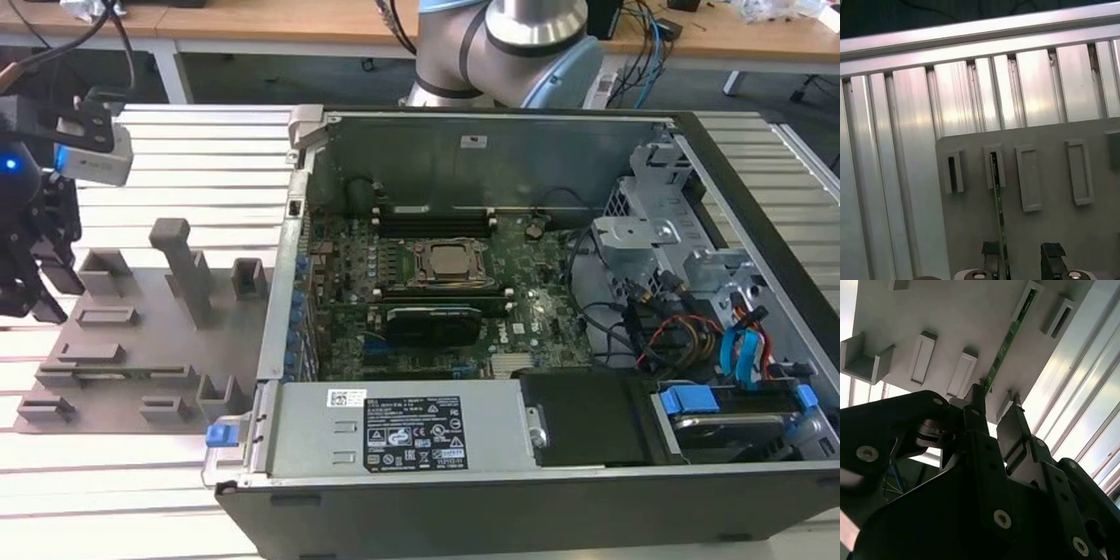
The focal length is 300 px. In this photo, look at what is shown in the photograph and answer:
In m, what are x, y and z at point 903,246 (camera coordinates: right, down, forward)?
(-0.071, 0.099, 0.282)

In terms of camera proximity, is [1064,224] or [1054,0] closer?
[1064,224]

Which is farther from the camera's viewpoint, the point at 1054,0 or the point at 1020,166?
the point at 1054,0

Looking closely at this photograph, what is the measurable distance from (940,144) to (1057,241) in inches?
5.53

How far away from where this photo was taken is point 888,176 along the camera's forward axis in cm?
28.5

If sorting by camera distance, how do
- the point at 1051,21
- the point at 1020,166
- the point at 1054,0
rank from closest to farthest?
the point at 1020,166
the point at 1051,21
the point at 1054,0

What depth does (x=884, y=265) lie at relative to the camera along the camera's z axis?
0.28m

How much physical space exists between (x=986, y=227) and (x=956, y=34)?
18.4 centimetres

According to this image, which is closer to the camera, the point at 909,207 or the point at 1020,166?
the point at 1020,166

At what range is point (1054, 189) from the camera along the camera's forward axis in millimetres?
269

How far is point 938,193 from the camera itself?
0.28 metres

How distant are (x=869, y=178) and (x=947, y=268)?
0.11 m

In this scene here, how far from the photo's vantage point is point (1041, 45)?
28.3 cm

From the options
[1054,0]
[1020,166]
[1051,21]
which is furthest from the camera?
[1054,0]

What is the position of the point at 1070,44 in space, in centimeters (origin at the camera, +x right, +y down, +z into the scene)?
(8.9, -9.4, 28.4)

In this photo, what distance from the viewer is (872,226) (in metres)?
0.28

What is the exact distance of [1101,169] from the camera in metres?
0.27

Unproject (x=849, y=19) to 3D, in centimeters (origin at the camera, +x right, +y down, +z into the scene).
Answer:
(-48.8, -45.1, 113.4)

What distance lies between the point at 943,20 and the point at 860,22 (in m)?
0.31

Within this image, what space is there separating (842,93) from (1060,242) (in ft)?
0.81

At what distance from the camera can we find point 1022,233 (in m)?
0.27

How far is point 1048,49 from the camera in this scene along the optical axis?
28.6 cm

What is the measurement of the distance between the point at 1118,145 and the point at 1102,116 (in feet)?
0.14
